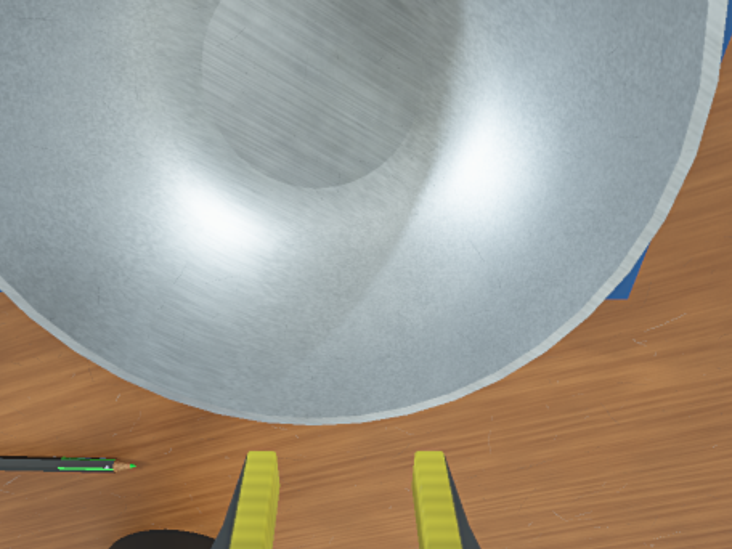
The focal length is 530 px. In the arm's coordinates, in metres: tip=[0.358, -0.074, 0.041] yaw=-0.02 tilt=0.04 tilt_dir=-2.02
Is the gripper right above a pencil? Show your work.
Pencil: at (28, 463)
Spot straight below the gripper: (349, 278)
Offset right in the image ≈ -0.158 m
Offset up in the image ≈ -0.119 m
Image right, in the arm's axes = (cos(yaw), sin(yaw)) = (cos(-0.02), sin(-0.02)) = (1.000, -0.020)
Image up, in the arm's axes = (-sin(yaw), cos(yaw)) = (0.020, 1.000)
Move = offset right · image right + offset up · image up = -0.158 · (1.000, -0.020) + (-0.119) · (0.020, 1.000) = (-0.160, -0.116) m
Target = tip + move = (0.358, -0.074) + (-0.160, -0.116) = (0.198, -0.190) m
Distance to move = √((-0.160)² + (-0.116)²) = 0.198 m
Lined up (within 0.02 m)? 0.198 ≥ 0.02, so no
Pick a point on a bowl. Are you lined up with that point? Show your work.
Bowl: at (313, 182)
Spot straight below the gripper: (349, 278)
Offset right in the image ≈ -0.012 m
Offset up in the image ≈ 0.027 m
Image right, in the arm's axes = (cos(yaw), sin(yaw)) = (cos(-0.02), sin(-0.02)) = (1.000, -0.020)
Image up, in the arm's axes = (-sin(yaw), cos(yaw)) = (0.020, 1.000)
Move = offset right · image right + offset up · image up = -0.012 · (1.000, -0.020) + 0.027 · (0.020, 1.000) = (-0.011, 0.027) m
Target = tip + move = (0.358, -0.074) + (-0.011, 0.027) = (0.347, -0.047) m
Distance to move = √((-0.011)² + 0.027²) = 0.029 m
Lined up (within 0.02 m)? 0.029 ≥ 0.02, so no
